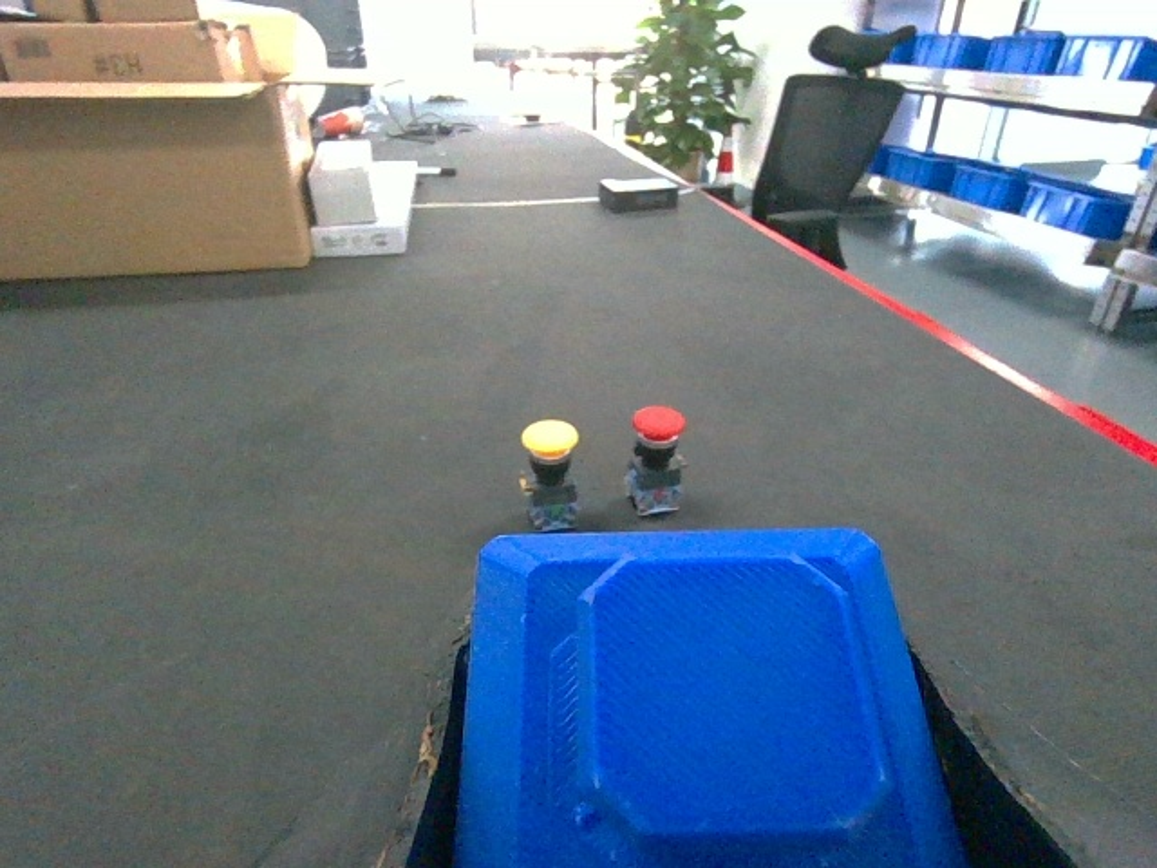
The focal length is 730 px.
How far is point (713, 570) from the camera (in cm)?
7.5
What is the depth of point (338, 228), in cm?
110.8
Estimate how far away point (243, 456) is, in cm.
63.8
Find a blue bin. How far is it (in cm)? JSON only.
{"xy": [696, 697], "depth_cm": 6.9}
